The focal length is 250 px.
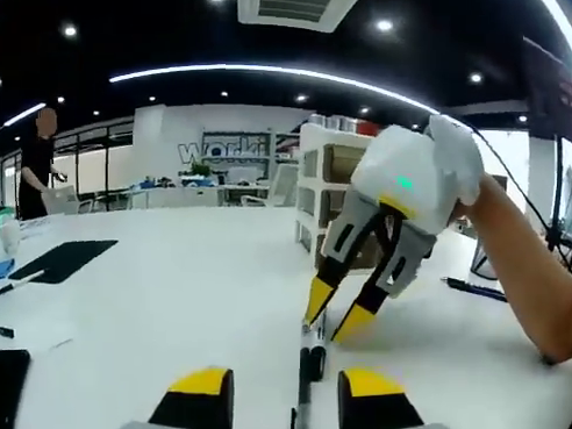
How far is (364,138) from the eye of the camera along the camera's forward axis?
359 millimetres

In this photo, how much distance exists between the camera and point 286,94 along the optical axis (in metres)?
4.800

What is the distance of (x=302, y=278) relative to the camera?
371 millimetres

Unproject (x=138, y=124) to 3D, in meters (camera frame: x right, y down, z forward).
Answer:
(-3.169, -2.100, 4.448)

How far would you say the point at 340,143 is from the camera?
0.354m

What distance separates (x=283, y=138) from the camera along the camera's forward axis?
5.169m

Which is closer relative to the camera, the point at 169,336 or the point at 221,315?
the point at 169,336

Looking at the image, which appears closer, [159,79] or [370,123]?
[159,79]

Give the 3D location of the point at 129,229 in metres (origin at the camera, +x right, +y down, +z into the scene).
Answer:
(-0.473, 0.028, 0.636)

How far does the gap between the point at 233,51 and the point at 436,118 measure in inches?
148.29

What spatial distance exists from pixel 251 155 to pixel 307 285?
506.6 centimetres

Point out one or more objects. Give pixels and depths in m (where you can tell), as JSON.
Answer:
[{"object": "person", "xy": [35, 174]}, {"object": "curved light strip", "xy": [258, 69]}, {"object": "white worktop", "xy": [177, 297], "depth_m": 0.285}]

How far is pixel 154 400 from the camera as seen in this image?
0.404ft

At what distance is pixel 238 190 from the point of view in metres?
2.794

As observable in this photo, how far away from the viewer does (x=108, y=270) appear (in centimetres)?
34.5

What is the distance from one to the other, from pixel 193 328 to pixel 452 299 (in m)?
0.375

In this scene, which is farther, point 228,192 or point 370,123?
point 370,123

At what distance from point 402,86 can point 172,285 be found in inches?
183.21
